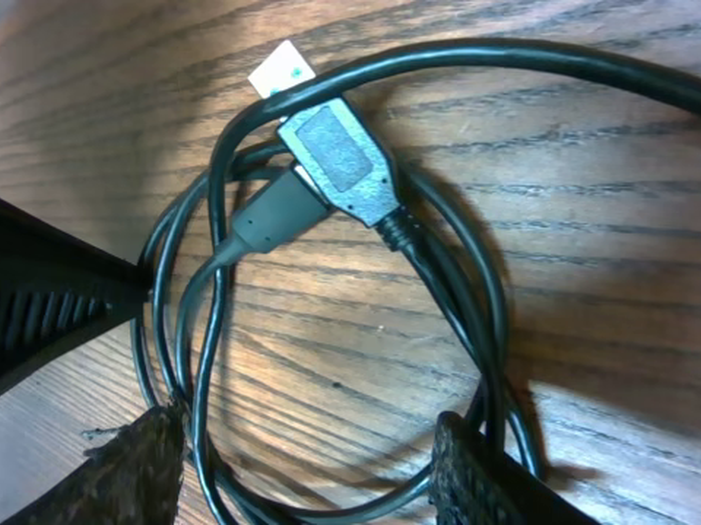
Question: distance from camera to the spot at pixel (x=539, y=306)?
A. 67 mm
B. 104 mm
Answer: B.

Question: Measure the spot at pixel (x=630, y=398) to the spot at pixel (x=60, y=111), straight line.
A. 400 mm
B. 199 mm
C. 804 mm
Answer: B.

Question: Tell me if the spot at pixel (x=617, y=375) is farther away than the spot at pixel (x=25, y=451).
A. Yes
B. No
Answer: B.

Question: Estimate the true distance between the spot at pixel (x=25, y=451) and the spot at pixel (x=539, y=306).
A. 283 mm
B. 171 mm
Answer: A.

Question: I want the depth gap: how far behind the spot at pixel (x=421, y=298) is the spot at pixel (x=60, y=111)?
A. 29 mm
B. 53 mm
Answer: B.

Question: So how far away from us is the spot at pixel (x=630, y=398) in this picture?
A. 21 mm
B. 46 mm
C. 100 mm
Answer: C.

